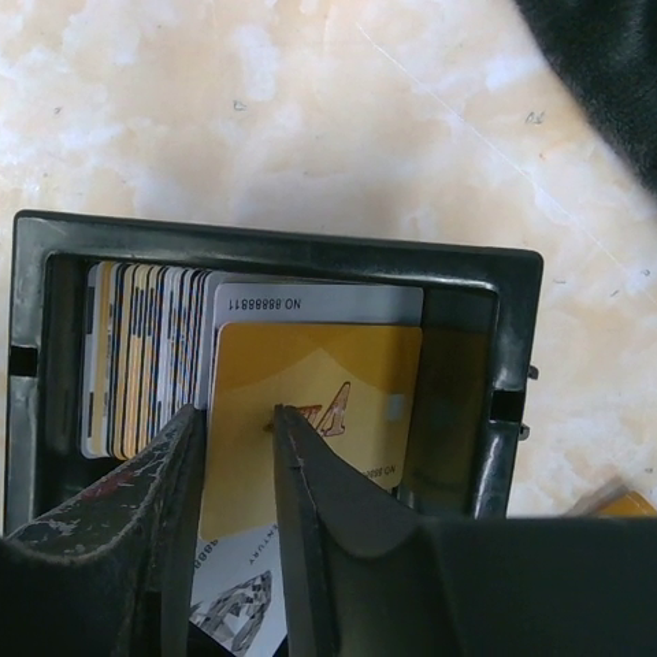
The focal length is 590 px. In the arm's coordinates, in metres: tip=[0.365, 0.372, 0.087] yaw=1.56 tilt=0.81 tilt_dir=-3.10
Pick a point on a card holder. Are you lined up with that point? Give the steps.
Card holder: pixel (479, 281)
Spot straight below the gripper: (240, 414)
Gap right in the picture ≈ 0.054 m
Gap up in the picture ≈ 0.034 m
Picture right, in the arm's axes = (cos(yaw), sin(yaw)) = (cos(1.56), sin(1.56)) = (0.011, 1.000)
Picture up, in the arm's axes = (-sin(yaw), cos(yaw)) = (-1.000, 0.011)
Move = gap right × picture right + gap up × picture up = 0.054 × (0.011, 1.000) + 0.034 × (-1.000, 0.011) = (-0.033, 0.054) m
Goal = tip + move = (0.365, 0.372) + (-0.033, 0.054) = (0.332, 0.426) m
Distance to move = √((-0.033)² + 0.054²) = 0.063 m
Lined up (within 0.02 m)? 0.063 ≥ 0.02, so no
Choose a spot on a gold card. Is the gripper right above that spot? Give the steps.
Gold card: pixel (334, 370)
Spot straight below the gripper: (240, 414)
Gap right in the picture ≈ 0.024 m
Gap up in the picture ≈ 0.011 m
Picture right, in the arm's axes = (cos(yaw), sin(yaw)) = (cos(1.56), sin(1.56)) = (0.011, 1.000)
Picture up, in the arm's axes = (-sin(yaw), cos(yaw)) = (-1.000, 0.011)
Move = gap right × picture right + gap up × picture up = 0.024 × (0.011, 1.000) + 0.011 × (-1.000, 0.011) = (-0.011, 0.024) m
Goal = tip + move = (0.365, 0.372) + (-0.011, 0.024) = (0.354, 0.396) m
Distance to move = √((-0.011)² + 0.024²) = 0.026 m
Lined up (within 0.02 m)? 0.026 ≥ 0.02, so no
